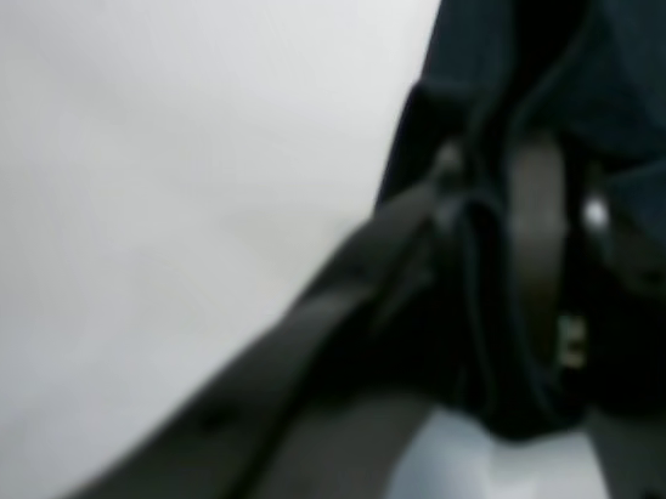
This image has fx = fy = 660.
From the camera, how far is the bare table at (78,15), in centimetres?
19.2 cm.
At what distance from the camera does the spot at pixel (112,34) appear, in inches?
7.5 in.
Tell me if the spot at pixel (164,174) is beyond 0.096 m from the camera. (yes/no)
Yes.
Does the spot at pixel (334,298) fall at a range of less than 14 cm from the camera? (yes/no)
Yes.
